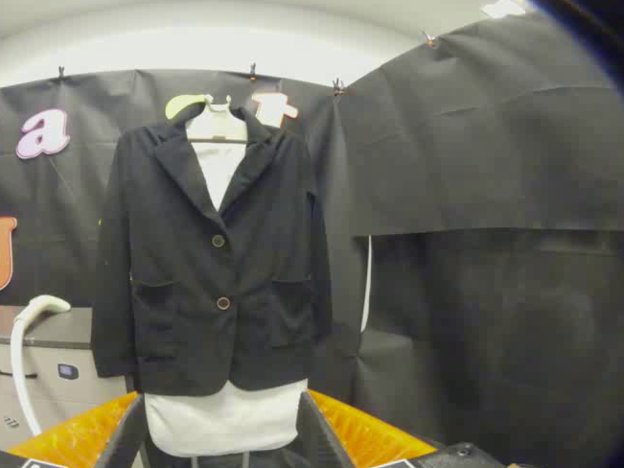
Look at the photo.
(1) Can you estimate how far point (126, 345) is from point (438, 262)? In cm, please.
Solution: 96.0 cm.
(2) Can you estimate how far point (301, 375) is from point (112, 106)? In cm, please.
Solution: 117.9 cm.
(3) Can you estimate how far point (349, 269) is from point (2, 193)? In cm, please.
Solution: 137.5 cm.
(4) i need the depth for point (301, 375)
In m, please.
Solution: 0.589 m.
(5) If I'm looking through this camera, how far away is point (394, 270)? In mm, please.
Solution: 1158 mm.
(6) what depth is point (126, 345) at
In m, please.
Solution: 0.471 m.
